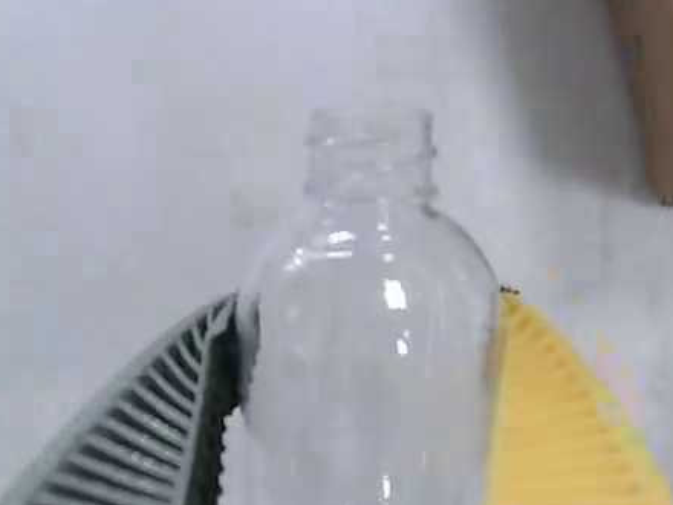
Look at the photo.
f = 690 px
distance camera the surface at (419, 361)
Around 10.9 centimeters.
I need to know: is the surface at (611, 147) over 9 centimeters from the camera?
Yes.
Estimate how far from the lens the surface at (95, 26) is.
Around 22.3 centimeters.
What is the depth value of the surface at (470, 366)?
Around 11.1 centimeters.
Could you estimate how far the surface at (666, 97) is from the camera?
Around 16.7 centimeters.
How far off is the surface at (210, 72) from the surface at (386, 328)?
Around 13.6 centimeters.
